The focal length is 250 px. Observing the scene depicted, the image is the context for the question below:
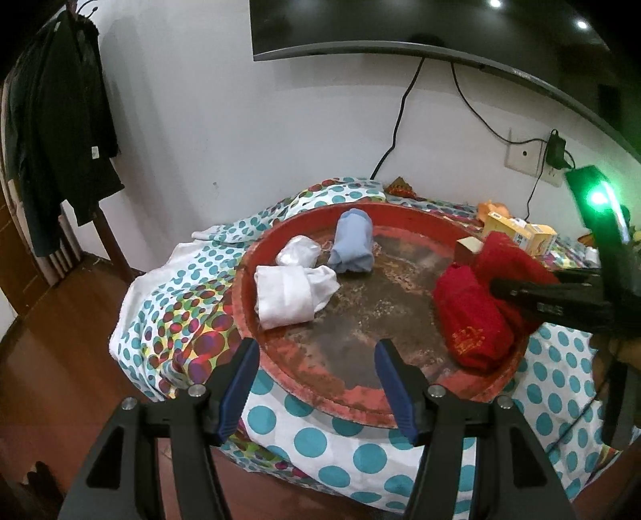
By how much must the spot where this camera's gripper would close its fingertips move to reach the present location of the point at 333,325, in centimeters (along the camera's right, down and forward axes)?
(1.7, 1.5, 11.3)

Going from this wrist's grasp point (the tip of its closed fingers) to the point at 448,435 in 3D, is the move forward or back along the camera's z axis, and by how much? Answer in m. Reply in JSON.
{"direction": "back", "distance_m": 0.079}

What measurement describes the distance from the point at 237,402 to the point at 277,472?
0.908 ft

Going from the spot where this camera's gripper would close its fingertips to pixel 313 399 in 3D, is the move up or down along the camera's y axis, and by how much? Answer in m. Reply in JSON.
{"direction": "down", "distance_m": 0.046}

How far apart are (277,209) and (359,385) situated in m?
0.457

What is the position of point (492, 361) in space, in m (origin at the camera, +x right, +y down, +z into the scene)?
(0.161, 0.078, 0.174)

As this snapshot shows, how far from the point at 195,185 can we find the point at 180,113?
0.244 m

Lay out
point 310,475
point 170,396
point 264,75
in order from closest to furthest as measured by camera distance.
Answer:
point 310,475
point 170,396
point 264,75

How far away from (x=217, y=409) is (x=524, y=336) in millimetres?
245

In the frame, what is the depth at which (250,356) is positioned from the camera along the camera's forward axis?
102 millimetres

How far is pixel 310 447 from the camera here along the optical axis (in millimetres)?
152

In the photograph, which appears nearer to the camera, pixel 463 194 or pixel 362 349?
pixel 362 349

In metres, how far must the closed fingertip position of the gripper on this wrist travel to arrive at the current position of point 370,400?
0.094

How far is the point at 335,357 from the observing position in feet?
0.701

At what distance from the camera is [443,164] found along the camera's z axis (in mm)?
432

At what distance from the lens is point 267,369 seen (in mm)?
166

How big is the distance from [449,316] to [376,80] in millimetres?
457

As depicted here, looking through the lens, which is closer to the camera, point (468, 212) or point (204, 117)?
point (468, 212)

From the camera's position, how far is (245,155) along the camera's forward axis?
1.869 feet

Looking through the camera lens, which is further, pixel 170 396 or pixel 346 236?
pixel 170 396

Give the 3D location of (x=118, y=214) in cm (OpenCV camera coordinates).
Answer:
(-101.9, -31.8, 93.7)

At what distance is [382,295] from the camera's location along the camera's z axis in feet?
0.890

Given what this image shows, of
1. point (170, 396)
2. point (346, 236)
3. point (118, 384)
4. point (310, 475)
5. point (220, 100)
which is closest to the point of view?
point (310, 475)

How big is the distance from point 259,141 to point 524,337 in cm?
63.4

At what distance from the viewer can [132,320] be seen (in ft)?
1.352

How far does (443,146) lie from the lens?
408 mm

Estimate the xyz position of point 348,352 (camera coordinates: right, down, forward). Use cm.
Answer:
(3.0, 7.0, 21.7)
